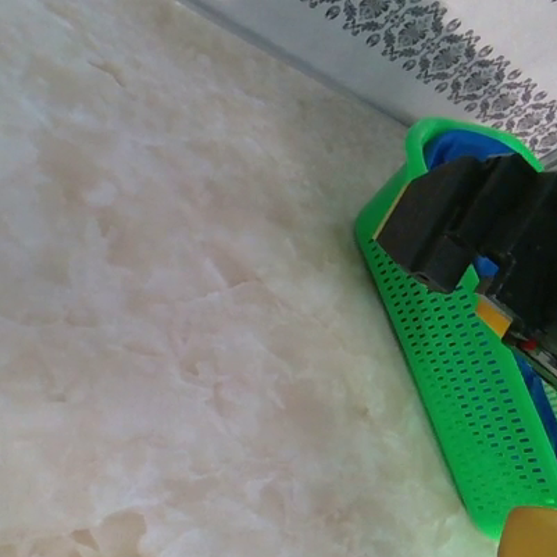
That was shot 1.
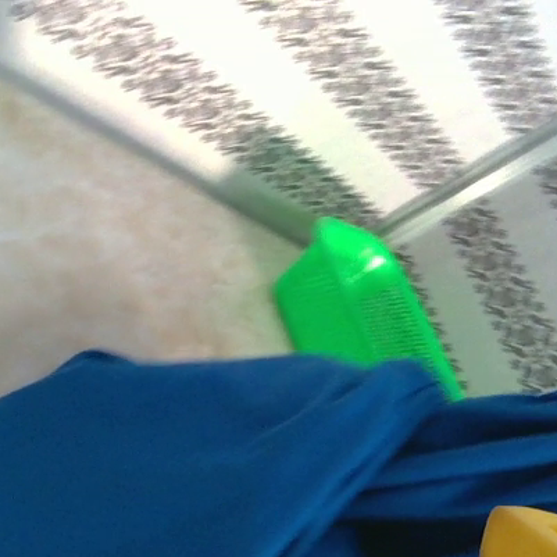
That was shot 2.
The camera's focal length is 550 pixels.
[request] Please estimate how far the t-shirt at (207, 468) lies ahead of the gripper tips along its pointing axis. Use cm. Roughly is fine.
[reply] 10 cm.
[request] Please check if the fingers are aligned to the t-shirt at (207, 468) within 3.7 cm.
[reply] No.
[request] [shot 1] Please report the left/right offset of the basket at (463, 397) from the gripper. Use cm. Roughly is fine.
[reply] Right: 18 cm.
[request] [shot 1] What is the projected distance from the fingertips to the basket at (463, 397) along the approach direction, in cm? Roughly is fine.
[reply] 29 cm.
